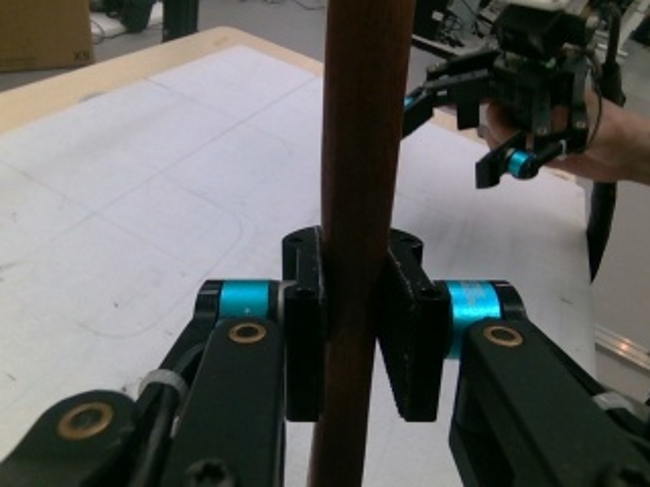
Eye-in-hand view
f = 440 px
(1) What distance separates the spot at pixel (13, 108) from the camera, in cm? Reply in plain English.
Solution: The spot at pixel (13, 108) is at a depth of 41.4 centimeters.
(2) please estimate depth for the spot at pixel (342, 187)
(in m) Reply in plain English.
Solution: The z-distance from the camera to the spot at pixel (342, 187) is 0.082 meters.
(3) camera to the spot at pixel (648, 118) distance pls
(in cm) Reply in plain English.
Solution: The z-distance from the camera to the spot at pixel (648, 118) is 36.7 centimeters.
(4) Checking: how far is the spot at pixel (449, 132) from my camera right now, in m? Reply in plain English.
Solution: From the lens, the spot at pixel (449, 132) is about 0.581 meters away.
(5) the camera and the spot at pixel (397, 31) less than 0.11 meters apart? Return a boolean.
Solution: true
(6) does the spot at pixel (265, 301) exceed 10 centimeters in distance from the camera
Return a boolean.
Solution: false
